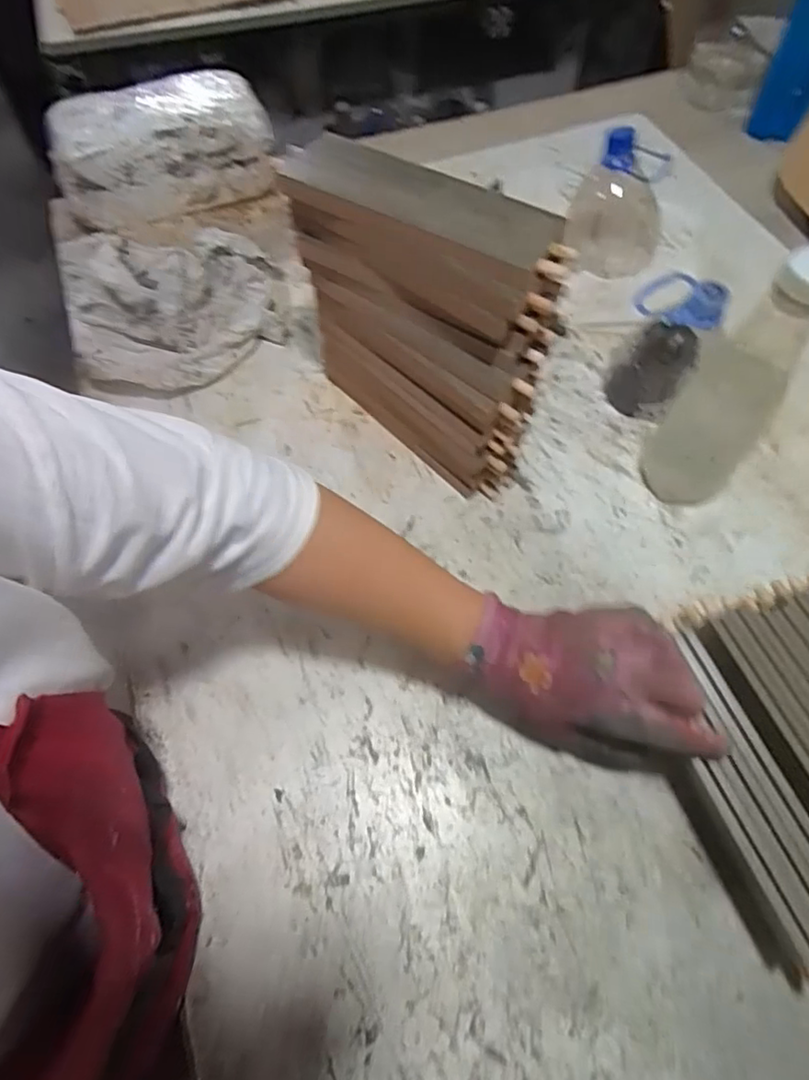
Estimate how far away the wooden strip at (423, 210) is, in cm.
41.9
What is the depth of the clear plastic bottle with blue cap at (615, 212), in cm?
64.1
